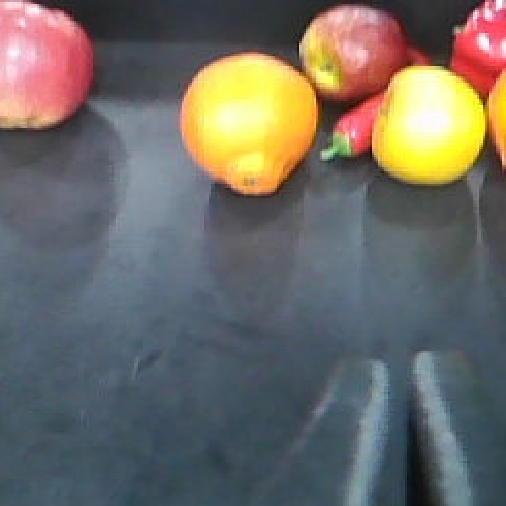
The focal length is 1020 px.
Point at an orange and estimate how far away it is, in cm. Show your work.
Location: (250, 106)
Opposite edges: (207, 170), (290, 65)
Size in pixels = sqrt((290 - 207)^2 + (170 - 65)^2) = 134 px
Real size: about 9.2 cm
Distance from the camera = focal length * real size / size in pixels = 1020 * 9.2 / 134 = 70.0 cm
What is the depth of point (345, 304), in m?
0.651
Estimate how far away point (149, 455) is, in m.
0.566
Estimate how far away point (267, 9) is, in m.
0.829
